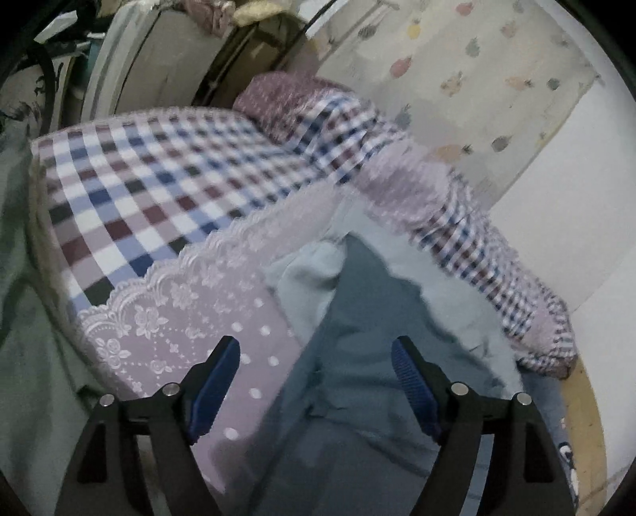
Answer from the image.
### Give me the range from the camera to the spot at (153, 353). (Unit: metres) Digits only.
0.133

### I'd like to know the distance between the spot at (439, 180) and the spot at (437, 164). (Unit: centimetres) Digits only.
9.2

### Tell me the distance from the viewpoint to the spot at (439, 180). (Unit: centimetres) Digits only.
58.9

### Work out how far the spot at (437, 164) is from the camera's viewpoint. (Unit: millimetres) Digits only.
634

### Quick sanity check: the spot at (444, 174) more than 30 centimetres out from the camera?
Yep.

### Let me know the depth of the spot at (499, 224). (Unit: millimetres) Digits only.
944

